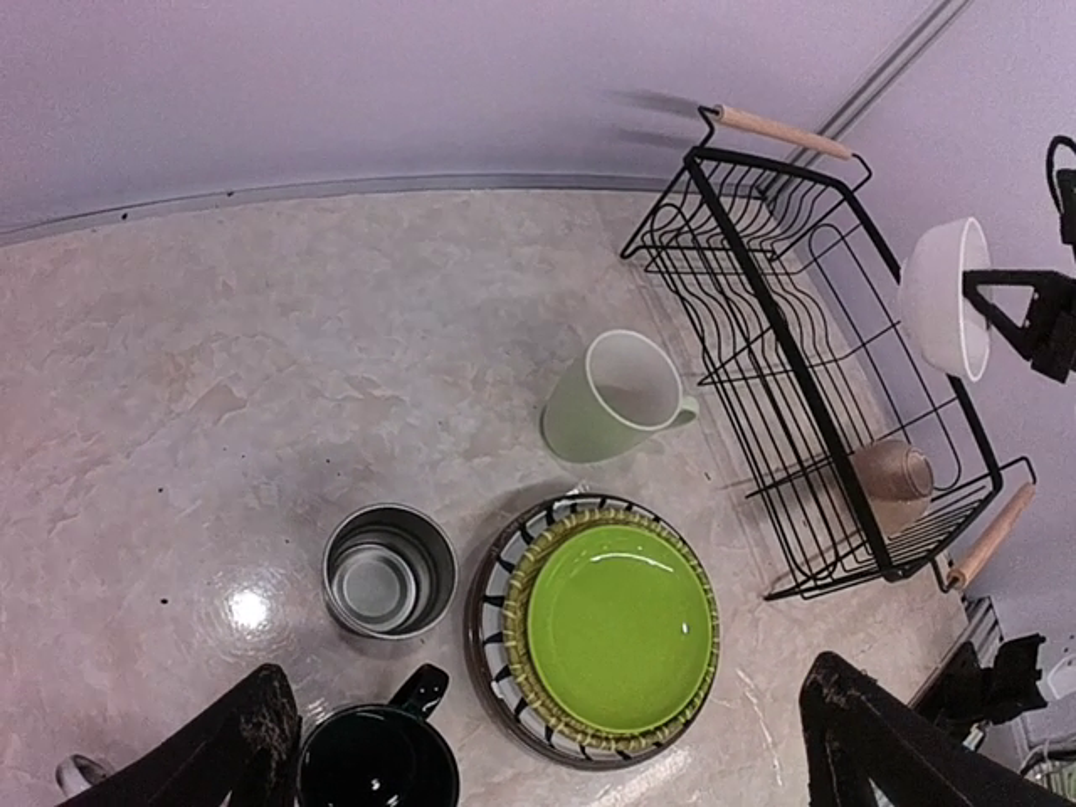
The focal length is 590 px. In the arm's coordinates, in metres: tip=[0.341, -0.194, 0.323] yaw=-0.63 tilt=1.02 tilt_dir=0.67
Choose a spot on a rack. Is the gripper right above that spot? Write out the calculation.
Rack: at (789, 335)
Spot straight below the gripper: (352, 699)
Offset right in the picture ≈ 0.286 m
Offset up in the picture ≈ 0.262 m
Picture right, in the arm's axes = (cos(yaw), sin(yaw)) = (cos(-0.63), sin(-0.63)) = (0.808, -0.589)
Picture up, in the arm's axes = (-sin(yaw), cos(yaw)) = (0.589, 0.808)
Move = offset right × picture right + offset up × picture up = 0.286 × (0.808, -0.589) + 0.262 × (0.589, 0.808) = (0.385, 0.043) m
Goal = tip + move = (0.341, -0.194) + (0.385, 0.043) = (0.726, -0.151) m
Length of the move = √(0.385² + 0.043²) = 0.387 m
Lined up (within 0.02 m)? 0.387 ≥ 0.02, so no
